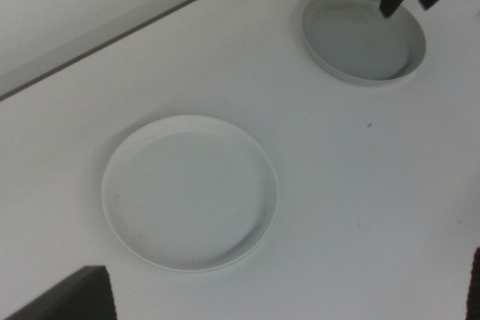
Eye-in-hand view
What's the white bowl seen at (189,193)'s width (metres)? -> 0.188
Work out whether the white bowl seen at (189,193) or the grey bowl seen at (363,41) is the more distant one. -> grey bowl
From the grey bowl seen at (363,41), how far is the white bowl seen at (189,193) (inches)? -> 14.1
